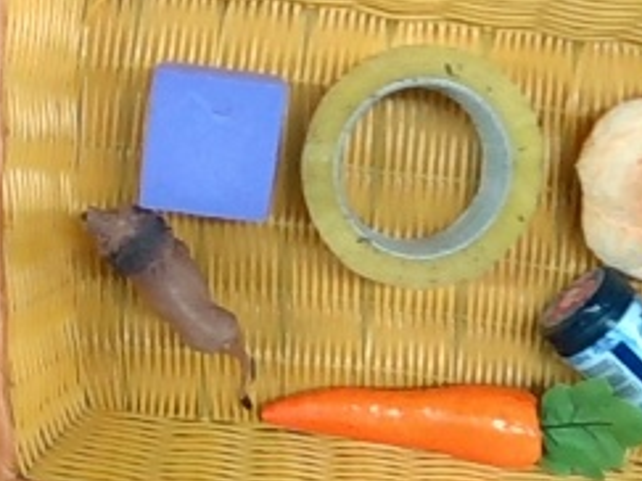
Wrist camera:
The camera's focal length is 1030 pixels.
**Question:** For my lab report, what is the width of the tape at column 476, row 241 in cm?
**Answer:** Something like 10.8 centimetres.

